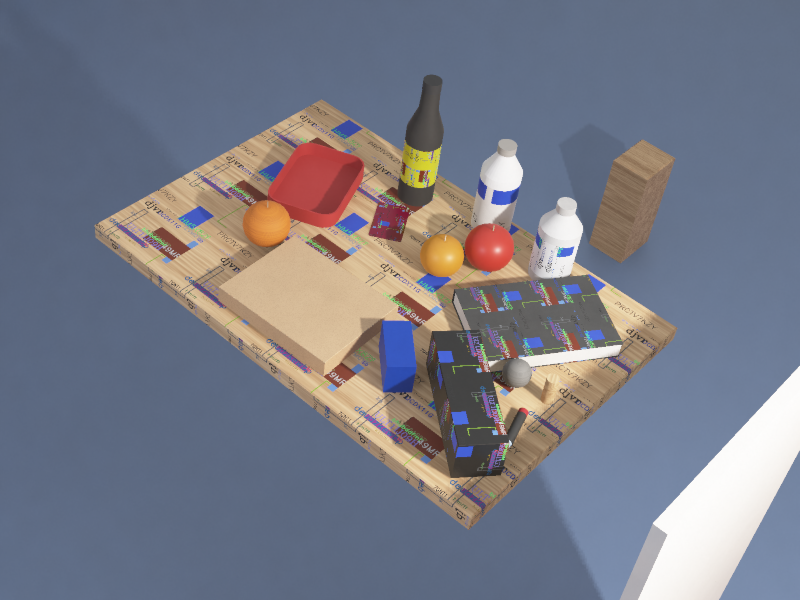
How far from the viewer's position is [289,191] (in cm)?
207.0

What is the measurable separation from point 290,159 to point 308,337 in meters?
0.409

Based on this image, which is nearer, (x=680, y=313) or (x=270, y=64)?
(x=680, y=313)

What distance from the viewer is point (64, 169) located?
3.469 m

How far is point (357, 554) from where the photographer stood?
2.697 metres

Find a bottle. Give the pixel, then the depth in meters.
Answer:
[422,147], 1.998 meters

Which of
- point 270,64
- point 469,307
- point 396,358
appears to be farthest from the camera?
point 270,64

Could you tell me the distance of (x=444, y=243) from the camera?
193.4 centimetres

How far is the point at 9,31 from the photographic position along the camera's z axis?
12.778ft

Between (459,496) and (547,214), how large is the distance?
1.609ft

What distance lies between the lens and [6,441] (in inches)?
110.32

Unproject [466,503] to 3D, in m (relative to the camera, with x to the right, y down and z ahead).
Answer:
(0.088, 0.269, 1.669)

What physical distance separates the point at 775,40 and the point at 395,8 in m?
1.322

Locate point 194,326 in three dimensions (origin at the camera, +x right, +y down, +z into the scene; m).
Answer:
(-0.507, 0.065, 3.110)

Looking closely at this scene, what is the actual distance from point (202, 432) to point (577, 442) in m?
0.878

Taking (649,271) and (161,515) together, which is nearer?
(161,515)

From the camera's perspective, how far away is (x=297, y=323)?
1.825 meters

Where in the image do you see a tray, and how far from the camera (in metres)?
(317, 184), 2.091 metres

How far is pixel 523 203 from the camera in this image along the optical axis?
3587mm
